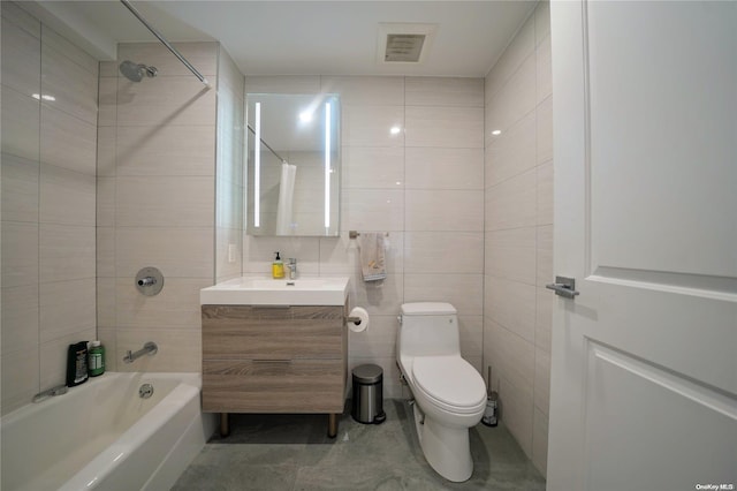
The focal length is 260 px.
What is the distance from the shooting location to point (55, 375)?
4.23ft

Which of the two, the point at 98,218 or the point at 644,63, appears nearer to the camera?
the point at 644,63

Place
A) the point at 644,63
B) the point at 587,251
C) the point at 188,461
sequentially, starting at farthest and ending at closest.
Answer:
the point at 188,461, the point at 587,251, the point at 644,63

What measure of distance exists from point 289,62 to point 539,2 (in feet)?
4.66

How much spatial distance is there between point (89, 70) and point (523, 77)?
239cm

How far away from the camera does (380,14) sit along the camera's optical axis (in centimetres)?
133

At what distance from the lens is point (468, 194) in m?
1.82

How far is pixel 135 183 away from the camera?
1.49 m

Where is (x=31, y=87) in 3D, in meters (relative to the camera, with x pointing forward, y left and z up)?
(1.18, 1.54, 0.72)

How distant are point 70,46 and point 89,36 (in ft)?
0.34

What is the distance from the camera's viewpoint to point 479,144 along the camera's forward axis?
1.82 metres

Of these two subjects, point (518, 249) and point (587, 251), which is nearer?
point (587, 251)

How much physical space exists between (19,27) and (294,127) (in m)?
1.22

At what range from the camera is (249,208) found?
5.95 feet

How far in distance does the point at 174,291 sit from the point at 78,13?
1.49 metres

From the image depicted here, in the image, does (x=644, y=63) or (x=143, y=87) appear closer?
(x=644, y=63)

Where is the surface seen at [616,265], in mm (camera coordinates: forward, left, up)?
(660, -636, -52)

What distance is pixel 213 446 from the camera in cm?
141

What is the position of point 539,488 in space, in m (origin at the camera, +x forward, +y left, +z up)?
(1.18, -0.78, -1.11)

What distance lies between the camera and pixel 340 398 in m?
1.38

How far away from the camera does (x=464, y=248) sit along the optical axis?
182 centimetres

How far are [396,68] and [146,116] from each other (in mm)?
1557

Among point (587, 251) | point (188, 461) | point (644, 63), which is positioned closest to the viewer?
point (644, 63)
